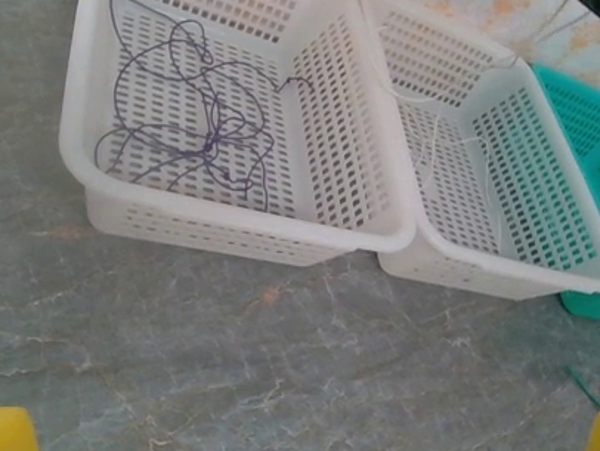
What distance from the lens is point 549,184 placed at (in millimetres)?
655

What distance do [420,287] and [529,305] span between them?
0.158 m

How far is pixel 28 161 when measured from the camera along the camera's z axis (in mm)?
436

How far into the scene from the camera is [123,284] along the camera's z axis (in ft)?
1.383

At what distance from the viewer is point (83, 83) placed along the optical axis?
36.6 centimetres

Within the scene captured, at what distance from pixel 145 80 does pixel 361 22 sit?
22.1 centimetres

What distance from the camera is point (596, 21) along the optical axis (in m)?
0.735

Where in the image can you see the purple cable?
(194, 123)

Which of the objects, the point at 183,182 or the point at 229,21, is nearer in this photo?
the point at 183,182

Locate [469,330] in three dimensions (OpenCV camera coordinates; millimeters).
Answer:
(168, 104, 577)

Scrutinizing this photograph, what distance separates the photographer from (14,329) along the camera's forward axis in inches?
14.52

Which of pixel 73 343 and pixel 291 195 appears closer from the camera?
pixel 73 343

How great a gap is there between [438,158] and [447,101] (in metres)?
0.108

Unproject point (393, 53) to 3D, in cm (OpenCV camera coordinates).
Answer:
(11.3, -20.7, 69.8)

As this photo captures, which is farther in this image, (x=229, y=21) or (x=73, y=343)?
(x=229, y=21)

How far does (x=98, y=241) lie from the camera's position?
0.430 meters

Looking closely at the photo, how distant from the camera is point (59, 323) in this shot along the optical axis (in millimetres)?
385

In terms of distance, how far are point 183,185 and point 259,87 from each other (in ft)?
0.555
